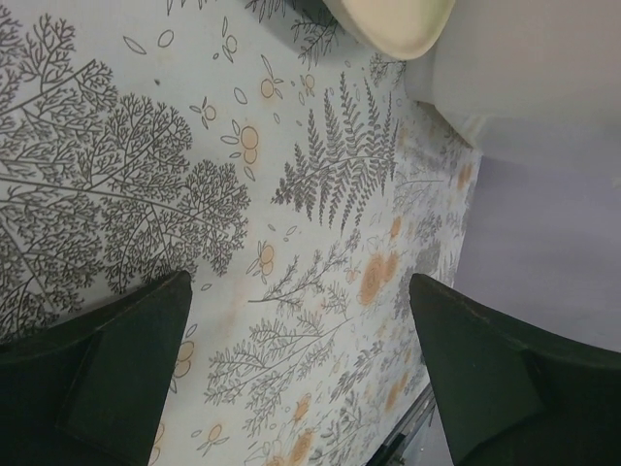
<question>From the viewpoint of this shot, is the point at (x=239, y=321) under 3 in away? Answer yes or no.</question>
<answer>no</answer>
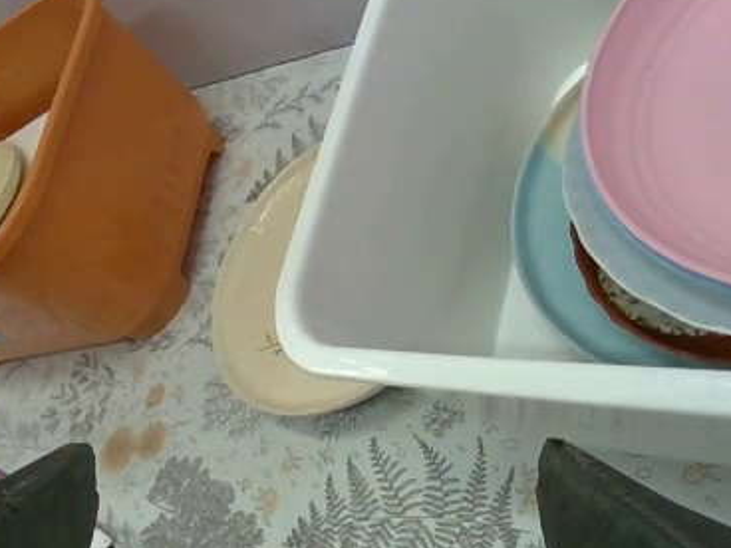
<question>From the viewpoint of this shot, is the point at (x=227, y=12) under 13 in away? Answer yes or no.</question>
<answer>no</answer>
